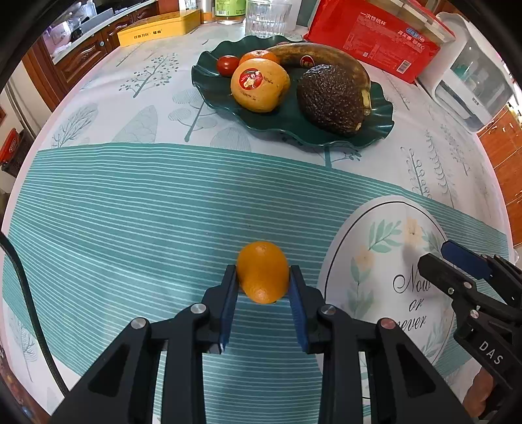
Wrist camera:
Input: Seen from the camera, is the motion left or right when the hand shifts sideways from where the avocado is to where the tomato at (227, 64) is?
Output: left
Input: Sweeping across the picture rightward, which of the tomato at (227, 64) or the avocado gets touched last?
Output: the avocado
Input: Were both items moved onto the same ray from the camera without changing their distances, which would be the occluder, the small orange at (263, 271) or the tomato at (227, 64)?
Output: the small orange
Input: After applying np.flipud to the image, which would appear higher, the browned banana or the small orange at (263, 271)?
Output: the small orange
